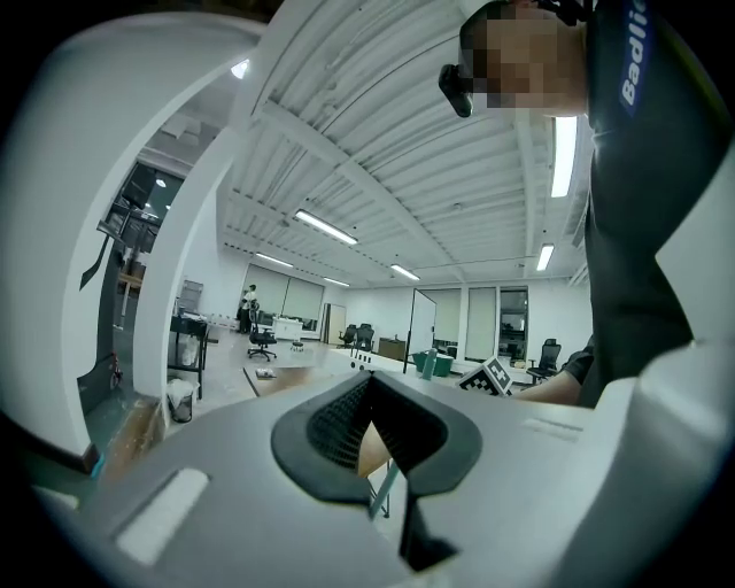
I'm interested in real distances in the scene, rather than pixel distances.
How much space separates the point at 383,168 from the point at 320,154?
72.7cm

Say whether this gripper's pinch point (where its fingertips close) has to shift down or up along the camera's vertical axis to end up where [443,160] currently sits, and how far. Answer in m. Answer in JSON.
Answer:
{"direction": "up", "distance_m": 1.390}

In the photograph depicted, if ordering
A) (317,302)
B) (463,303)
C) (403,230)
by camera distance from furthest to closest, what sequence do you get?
1. (317,302)
2. (463,303)
3. (403,230)

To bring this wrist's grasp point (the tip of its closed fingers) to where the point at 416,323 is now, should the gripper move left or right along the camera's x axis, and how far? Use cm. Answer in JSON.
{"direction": "right", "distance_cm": 62.8}

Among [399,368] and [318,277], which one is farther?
[318,277]

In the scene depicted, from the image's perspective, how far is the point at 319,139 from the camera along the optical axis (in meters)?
1.391

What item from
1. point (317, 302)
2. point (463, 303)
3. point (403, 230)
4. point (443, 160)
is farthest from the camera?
point (317, 302)

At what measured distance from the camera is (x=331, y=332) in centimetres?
571.1

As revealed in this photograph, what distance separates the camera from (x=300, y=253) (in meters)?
4.929

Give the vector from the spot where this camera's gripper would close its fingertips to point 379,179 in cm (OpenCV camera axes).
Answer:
(12.3, -138.6, 185.8)

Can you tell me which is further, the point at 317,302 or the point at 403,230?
the point at 317,302

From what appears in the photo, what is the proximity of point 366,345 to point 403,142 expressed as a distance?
15.210 feet

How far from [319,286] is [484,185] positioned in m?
5.452

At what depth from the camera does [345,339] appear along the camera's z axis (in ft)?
18.805

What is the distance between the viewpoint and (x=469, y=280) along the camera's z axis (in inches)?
175.24

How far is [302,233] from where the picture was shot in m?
3.272

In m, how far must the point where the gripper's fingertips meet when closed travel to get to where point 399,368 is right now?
2.627

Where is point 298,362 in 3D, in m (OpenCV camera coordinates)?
(-1.653, 1.787, 3.656)

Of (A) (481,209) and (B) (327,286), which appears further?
(B) (327,286)

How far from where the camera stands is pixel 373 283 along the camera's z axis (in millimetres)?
5701

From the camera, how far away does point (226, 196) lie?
83.09 inches

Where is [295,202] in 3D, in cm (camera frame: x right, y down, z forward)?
(-122.9, -139.3, 260.4)

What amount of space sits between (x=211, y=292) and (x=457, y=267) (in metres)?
7.476

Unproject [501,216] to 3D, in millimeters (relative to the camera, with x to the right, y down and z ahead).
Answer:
(1949, -1024, 2083)

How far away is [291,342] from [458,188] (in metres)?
6.234

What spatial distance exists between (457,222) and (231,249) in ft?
21.189

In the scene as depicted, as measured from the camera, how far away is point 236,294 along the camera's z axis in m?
5.013
